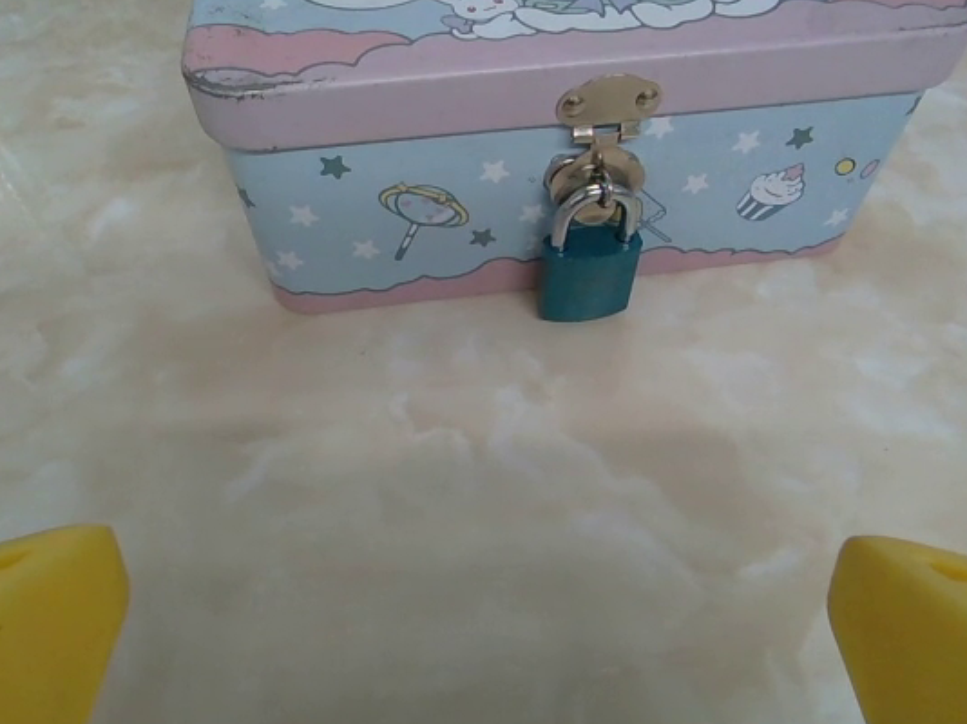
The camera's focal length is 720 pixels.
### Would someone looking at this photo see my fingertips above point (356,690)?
Yes.

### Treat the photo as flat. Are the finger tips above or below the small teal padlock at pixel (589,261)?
The finger tips appear below the small teal padlock at pixel (589,261) in the photo.

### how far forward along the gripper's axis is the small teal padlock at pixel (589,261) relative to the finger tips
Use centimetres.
9.6 centimetres.

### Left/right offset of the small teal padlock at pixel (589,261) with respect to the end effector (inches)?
Looks like 1.1 inches right.

